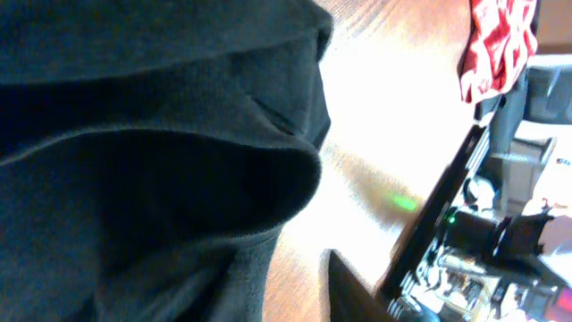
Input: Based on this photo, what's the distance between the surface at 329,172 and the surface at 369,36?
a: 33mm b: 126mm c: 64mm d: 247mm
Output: b
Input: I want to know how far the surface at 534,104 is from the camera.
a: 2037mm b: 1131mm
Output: a
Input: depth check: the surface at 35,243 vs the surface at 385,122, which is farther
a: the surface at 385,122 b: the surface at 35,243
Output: a
